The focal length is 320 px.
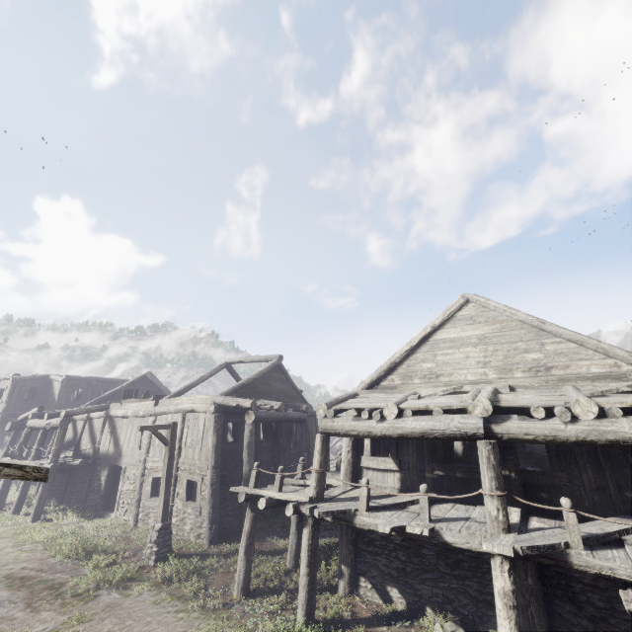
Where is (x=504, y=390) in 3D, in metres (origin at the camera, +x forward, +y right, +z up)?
(8.93, 5.32, -2.11)

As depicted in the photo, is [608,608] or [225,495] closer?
[608,608]

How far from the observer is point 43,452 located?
23531mm

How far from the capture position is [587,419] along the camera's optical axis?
6.34 metres

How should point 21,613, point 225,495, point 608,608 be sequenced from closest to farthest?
point 608,608, point 21,613, point 225,495

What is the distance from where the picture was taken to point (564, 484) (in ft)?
25.4

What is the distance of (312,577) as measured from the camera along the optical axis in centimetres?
825

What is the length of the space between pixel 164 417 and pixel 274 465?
254 inches

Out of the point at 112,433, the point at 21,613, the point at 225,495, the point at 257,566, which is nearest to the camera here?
the point at 21,613

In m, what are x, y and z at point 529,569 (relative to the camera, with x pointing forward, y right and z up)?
(7.30, 4.94, -5.86)

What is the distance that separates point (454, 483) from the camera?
29.4 ft

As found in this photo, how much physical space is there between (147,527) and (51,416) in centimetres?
976

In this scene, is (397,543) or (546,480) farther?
(397,543)

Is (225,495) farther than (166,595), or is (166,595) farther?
(225,495)

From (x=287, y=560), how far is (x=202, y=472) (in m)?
5.30

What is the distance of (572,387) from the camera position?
7.77 m

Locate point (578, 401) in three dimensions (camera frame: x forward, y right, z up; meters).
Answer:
(6.48, 5.38, -1.75)

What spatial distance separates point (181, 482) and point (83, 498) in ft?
26.1

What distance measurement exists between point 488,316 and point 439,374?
7.88ft

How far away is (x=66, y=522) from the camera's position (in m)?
15.6

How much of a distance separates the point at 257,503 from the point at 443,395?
264 inches

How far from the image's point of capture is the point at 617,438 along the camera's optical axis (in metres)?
5.97

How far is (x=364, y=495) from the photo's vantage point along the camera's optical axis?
806 cm
